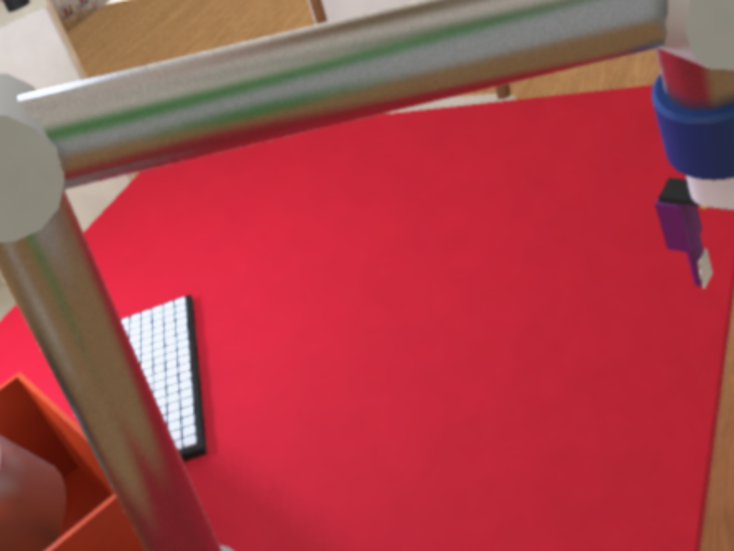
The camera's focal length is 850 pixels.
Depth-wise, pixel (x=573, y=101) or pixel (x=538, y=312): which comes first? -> Pixel (x=538, y=312) is nearer the lens.
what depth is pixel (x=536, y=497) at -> The camera is 2.9 ft from pixel (x=536, y=497).
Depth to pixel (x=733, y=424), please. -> It's 5.4 ft away.
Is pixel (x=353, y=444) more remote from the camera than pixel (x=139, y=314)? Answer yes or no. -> no
